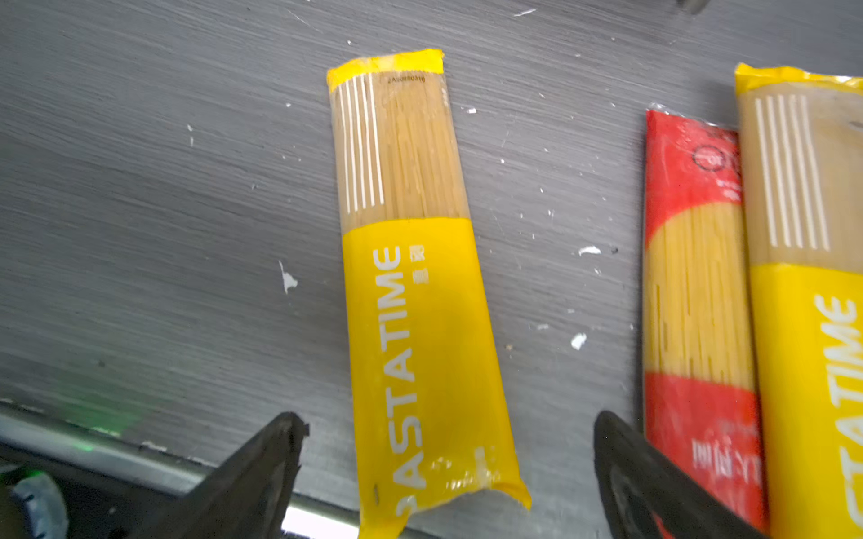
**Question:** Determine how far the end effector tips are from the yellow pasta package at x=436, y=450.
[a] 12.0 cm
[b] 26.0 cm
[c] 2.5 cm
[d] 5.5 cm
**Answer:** d

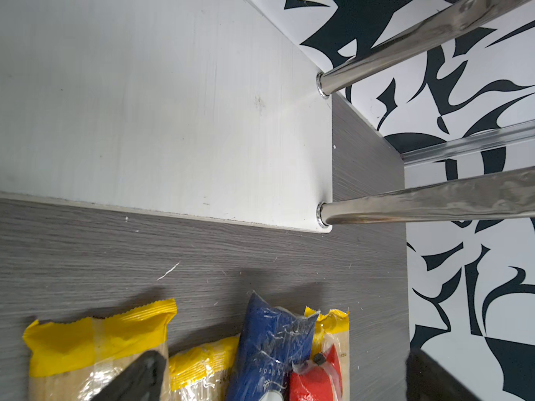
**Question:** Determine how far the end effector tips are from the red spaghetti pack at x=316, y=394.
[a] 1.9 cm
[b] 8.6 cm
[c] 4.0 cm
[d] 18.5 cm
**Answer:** d

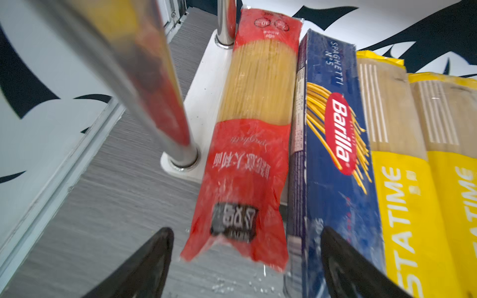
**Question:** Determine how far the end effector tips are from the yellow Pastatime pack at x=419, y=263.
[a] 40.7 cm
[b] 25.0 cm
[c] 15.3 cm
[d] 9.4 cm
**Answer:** c

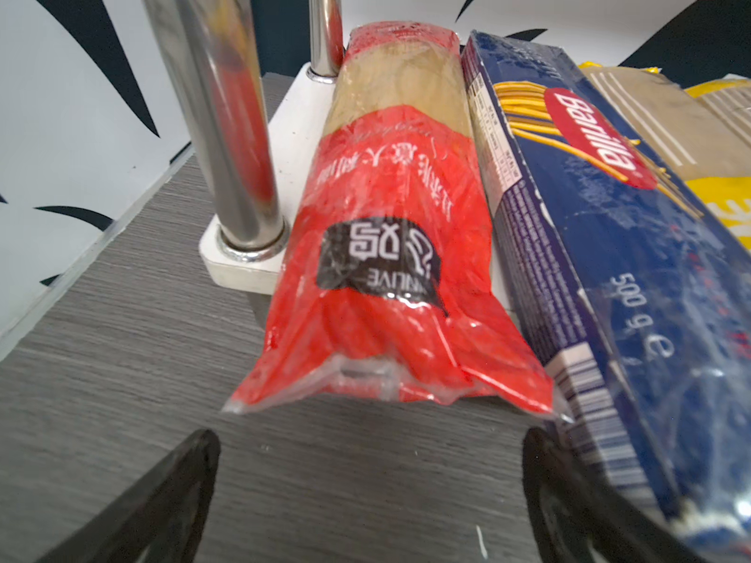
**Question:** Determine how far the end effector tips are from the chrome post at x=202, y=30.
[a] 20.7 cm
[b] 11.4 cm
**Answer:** b

